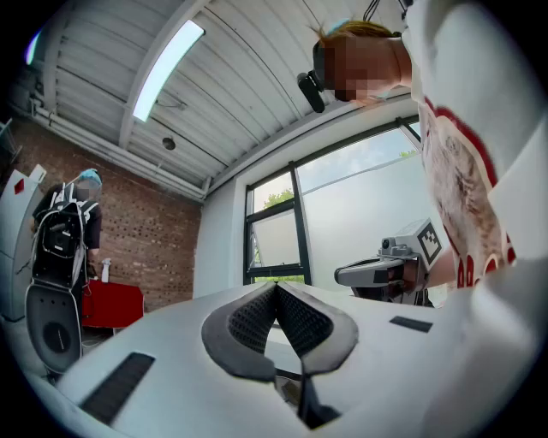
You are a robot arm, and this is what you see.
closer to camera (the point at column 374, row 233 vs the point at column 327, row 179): The point at column 374, row 233.
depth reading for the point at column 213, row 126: 1.52 metres.
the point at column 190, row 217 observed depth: 2.36 metres.
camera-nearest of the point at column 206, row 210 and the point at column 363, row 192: The point at column 363, row 192.
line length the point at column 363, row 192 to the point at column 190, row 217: 2.95 metres.
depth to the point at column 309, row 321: 0.06 metres.
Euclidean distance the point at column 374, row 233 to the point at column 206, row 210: 2.85 metres.
